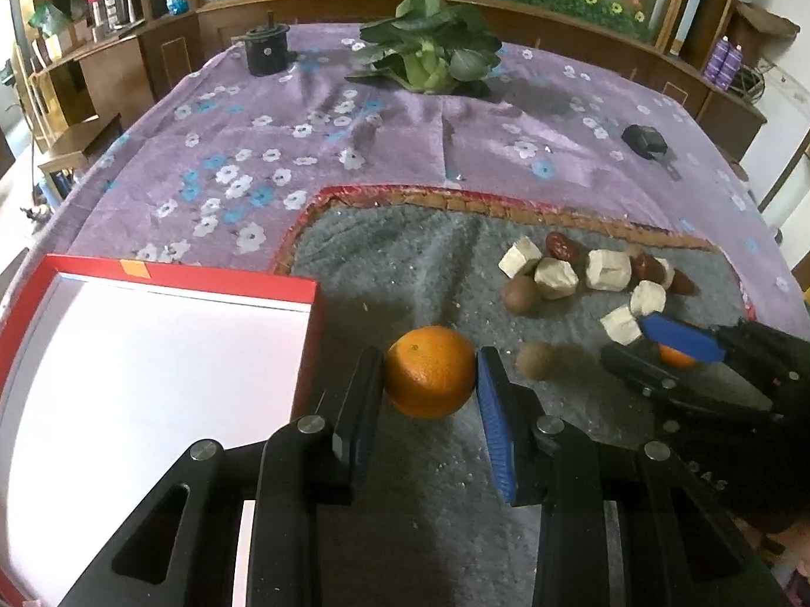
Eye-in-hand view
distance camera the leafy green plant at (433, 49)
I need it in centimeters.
around 33.4 centimeters

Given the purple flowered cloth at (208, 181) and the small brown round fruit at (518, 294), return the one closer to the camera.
the small brown round fruit

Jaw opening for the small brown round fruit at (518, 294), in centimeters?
around 2.3 centimeters

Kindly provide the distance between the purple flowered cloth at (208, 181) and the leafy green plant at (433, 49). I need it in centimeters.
around 26.2 centimeters

